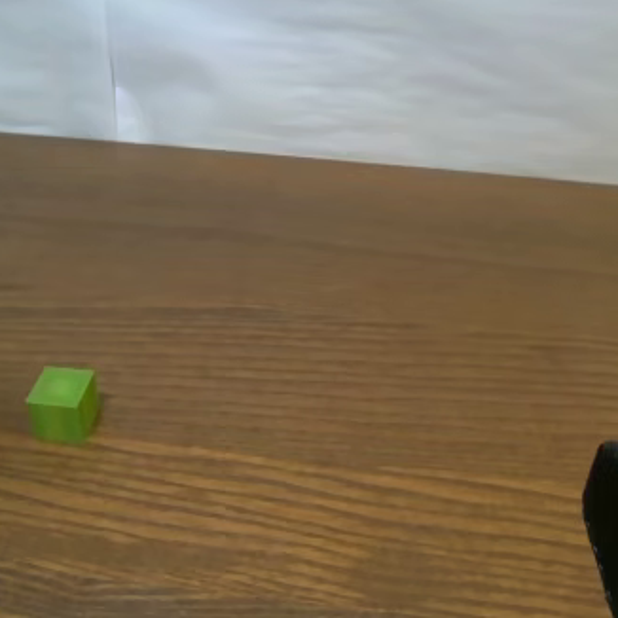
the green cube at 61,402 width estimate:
3.5 cm
